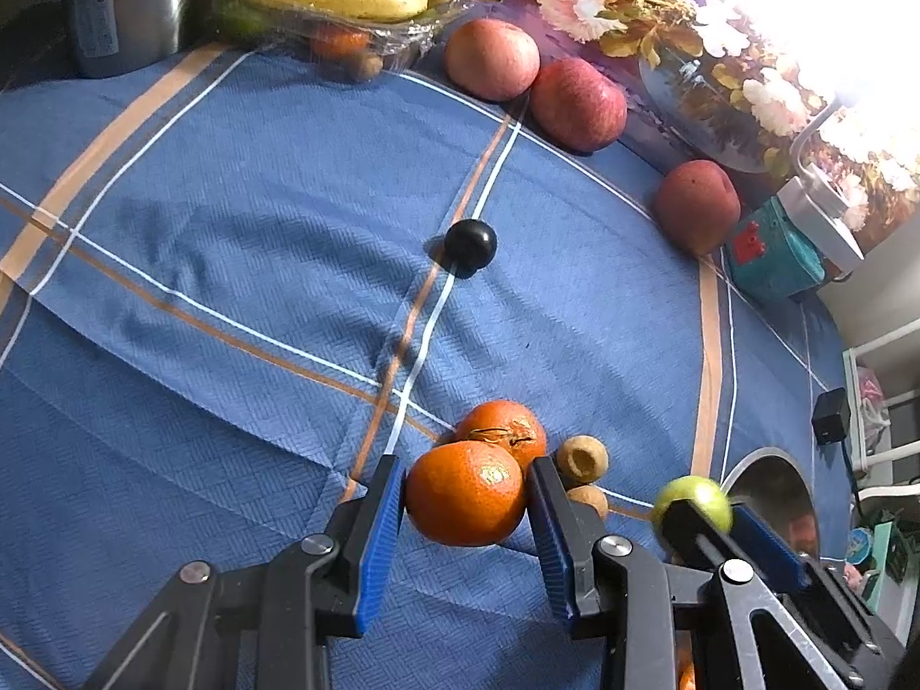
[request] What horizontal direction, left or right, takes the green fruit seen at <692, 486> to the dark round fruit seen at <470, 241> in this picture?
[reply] left
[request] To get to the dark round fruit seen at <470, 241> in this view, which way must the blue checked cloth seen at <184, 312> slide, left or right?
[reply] right
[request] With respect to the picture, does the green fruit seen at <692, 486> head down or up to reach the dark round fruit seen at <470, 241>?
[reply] up
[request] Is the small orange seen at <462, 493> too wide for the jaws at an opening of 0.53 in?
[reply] yes
